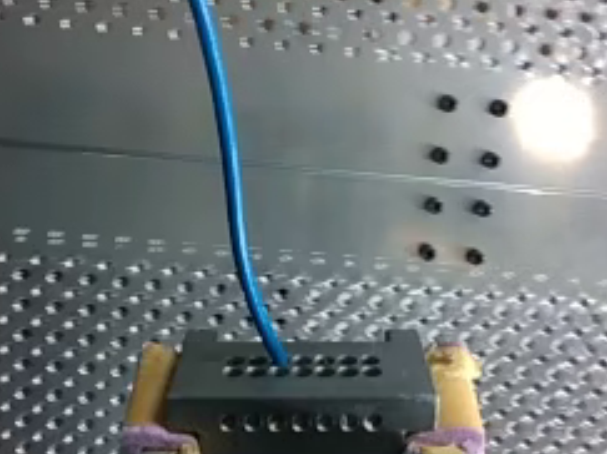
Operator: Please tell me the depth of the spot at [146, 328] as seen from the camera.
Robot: 47.5 cm, roughly.
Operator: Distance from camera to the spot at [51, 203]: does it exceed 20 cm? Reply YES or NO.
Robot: YES.
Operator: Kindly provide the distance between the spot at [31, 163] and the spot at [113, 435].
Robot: approx 18.3 cm
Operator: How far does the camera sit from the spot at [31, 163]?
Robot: Approximately 44.8 cm.
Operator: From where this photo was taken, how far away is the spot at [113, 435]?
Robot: It's 48.8 cm away.
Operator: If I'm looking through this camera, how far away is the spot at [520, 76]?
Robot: Around 45.1 cm.
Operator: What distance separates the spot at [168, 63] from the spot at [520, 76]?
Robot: I get 20.6 cm.
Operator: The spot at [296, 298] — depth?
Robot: The depth is 47.5 cm.
